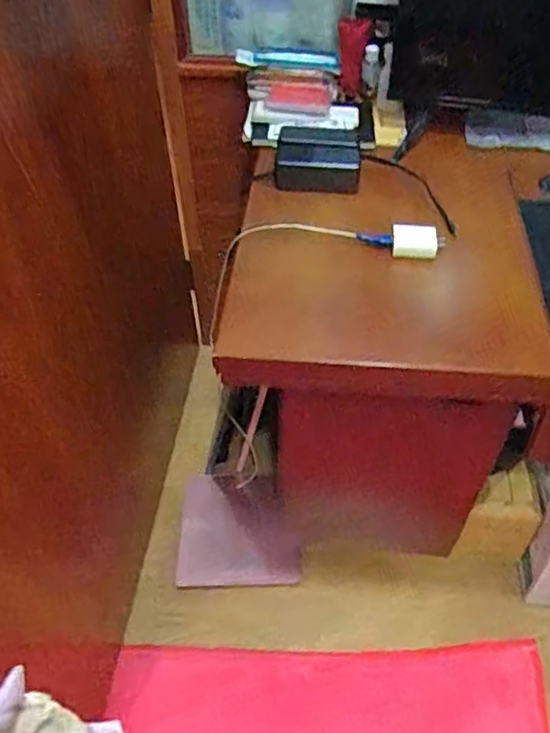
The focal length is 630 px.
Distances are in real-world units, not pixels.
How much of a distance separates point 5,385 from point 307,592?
74.8 centimetres

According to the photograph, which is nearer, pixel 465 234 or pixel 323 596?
pixel 465 234

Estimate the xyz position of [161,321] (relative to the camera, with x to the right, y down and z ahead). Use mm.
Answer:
(-261, -106, 1470)

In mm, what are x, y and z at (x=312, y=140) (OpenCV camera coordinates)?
(57, -347, 947)

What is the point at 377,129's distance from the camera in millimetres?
1033

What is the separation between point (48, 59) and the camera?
78.6 centimetres

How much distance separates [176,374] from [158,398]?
0.083 m

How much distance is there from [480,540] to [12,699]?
92.2cm

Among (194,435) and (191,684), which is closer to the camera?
(191,684)

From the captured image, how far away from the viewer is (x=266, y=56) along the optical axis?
3.490 feet

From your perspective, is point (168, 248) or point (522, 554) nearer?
point (522, 554)

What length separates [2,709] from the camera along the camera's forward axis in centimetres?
46.2

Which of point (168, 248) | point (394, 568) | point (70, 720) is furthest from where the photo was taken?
point (168, 248)

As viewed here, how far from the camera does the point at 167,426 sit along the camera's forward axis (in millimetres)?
1554

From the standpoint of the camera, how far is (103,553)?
3.969ft

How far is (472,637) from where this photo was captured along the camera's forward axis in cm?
123.4

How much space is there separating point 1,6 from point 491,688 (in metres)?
1.246

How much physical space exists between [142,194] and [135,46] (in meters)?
0.336

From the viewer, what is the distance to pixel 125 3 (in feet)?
2.687

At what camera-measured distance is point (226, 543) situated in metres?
1.345

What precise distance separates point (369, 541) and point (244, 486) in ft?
0.946

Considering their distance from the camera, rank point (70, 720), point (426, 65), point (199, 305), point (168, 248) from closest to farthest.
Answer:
1. point (70, 720)
2. point (426, 65)
3. point (168, 248)
4. point (199, 305)

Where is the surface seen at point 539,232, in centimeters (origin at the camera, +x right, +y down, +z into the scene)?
(41.4, -21.1, 95.4)
